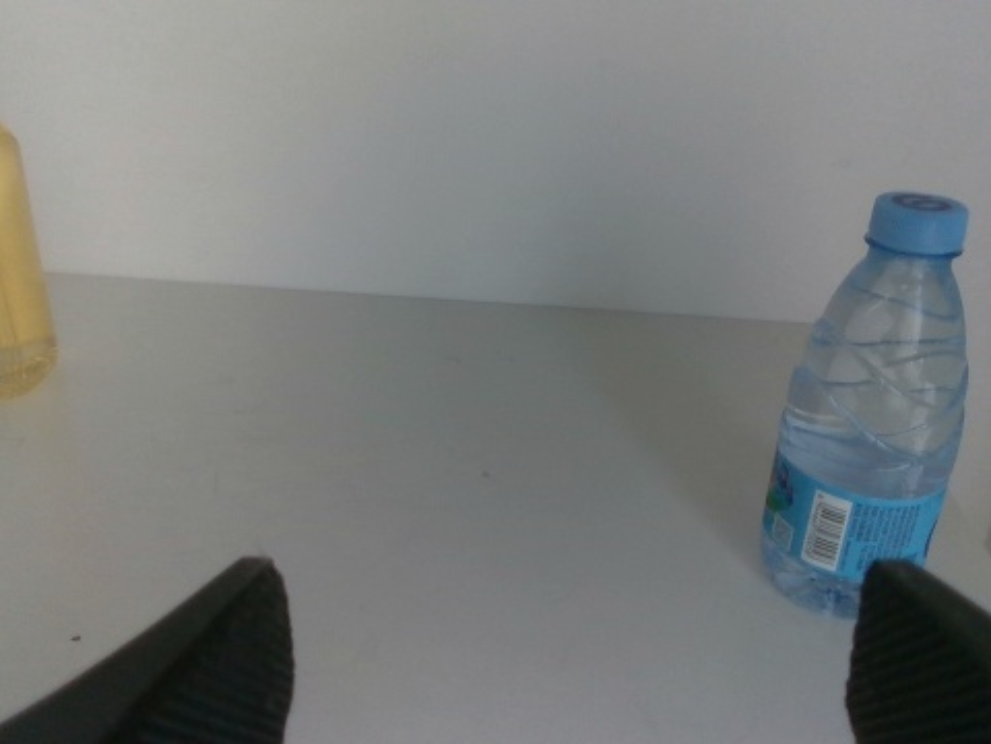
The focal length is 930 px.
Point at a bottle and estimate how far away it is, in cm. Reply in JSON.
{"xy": [880, 381], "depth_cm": 33.4}
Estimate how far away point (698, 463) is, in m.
0.48
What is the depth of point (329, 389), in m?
0.52
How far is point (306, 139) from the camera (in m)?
0.60
